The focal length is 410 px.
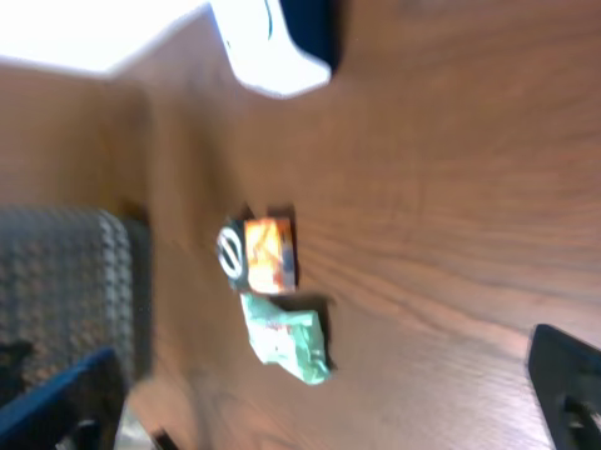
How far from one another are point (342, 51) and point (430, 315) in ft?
0.767

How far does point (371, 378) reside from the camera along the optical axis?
1.156ft

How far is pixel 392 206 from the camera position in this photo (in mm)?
322

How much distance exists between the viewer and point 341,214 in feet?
1.207

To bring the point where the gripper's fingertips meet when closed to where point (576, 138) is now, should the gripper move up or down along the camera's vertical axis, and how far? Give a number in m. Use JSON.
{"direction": "up", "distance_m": 0.083}

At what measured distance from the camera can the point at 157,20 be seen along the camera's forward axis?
0.635 metres

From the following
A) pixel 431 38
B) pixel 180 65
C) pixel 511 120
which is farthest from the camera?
pixel 180 65

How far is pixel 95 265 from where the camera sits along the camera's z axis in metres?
0.714

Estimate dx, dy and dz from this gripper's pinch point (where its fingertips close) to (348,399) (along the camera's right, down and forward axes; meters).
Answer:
(0.042, 0.129, 0.283)

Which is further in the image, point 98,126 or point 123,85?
point 98,126

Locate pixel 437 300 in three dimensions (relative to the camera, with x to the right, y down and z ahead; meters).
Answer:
(0.101, 0.056, 0.295)

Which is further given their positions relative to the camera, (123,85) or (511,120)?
(123,85)

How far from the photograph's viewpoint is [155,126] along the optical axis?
0.717 m

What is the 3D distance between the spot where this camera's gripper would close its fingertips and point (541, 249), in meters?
0.200

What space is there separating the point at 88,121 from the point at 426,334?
3.275 feet

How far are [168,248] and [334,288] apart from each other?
418mm

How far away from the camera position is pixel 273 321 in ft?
1.315

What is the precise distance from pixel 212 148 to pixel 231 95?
82 millimetres

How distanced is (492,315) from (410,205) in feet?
0.320

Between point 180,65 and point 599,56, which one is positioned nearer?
point 599,56

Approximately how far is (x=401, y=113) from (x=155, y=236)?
1.876 ft

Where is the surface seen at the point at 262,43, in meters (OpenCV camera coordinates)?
(-0.031, -0.151, 0.335)

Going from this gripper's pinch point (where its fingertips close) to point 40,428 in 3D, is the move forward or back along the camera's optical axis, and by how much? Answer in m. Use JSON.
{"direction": "back", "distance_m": 0.031}

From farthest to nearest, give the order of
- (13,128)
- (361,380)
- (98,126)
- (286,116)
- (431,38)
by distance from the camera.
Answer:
1. (98,126)
2. (13,128)
3. (286,116)
4. (361,380)
5. (431,38)

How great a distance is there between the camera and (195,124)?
590mm

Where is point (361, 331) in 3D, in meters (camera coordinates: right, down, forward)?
(0.054, 0.095, 0.358)

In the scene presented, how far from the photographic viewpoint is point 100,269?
0.721 meters
